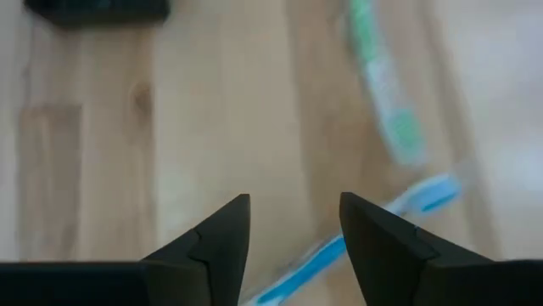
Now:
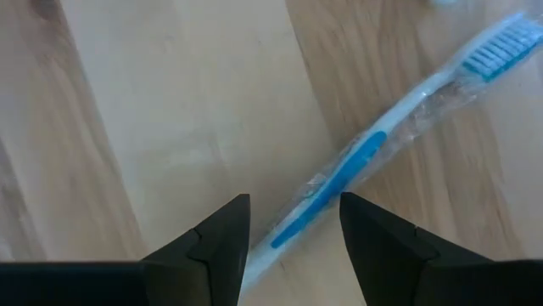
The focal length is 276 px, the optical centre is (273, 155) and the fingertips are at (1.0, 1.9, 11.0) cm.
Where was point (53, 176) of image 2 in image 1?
[107, 221]
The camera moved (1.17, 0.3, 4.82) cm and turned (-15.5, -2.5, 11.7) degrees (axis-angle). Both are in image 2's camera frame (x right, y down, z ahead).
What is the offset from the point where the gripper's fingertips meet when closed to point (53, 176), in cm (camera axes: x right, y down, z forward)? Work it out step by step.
In image 1: (107, 221)
Lens distortion: small
Without the rotation = (107, 221) rotated by (15.5, 2.5, -11.7) degrees = (138, 174)
Shift in x = 138 - 53 = 85 px
Pixels from centre = 138 - 273 = -135 px
Depth = (focal length × move right - pixels from centre × move ahead) / shift = (276 × 1.17 - (-135) × 4.82) / 85 = (322.92 - (-650.7)) / 85 = 973.62 / 85 = 11.5 cm
Right of the camera = (x - centre x) × depth / focal length = (53 - 273) × 11.5 / 276 = -9.2 cm
Down from the camera = (y - centre y) × depth / focal length = (176 - 155) × 11.5 / 276 = 0.9 cm
Offset = (right, down, depth) - fingertips = (-9.2, 0.9, 11.5) - (1.0, 1.9, 11.0) = (-10.2, -1.0, 0.5) cm
Between the fingers? no
